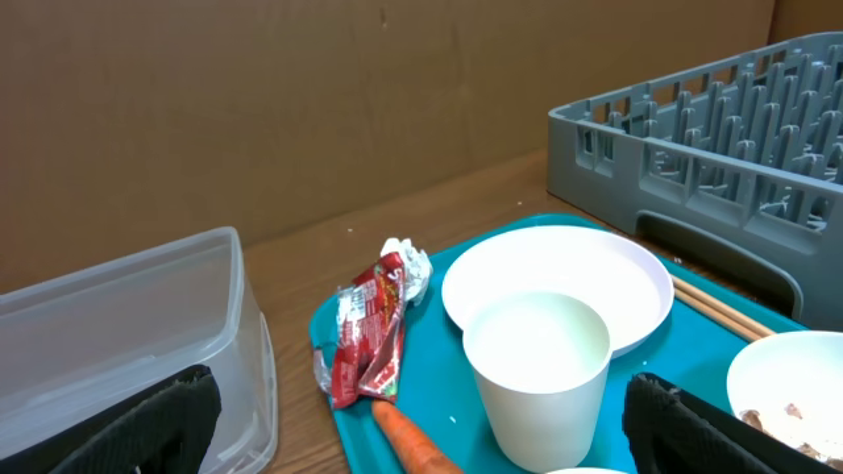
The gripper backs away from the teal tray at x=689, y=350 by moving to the left.
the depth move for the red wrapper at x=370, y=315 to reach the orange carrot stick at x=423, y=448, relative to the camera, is closer
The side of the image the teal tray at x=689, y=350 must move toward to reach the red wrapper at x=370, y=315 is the left.
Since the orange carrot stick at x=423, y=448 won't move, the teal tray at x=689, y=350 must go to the left in the image to meet it.
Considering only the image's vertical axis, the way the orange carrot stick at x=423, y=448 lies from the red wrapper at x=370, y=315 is down.
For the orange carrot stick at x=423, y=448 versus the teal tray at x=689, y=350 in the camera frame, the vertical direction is down.
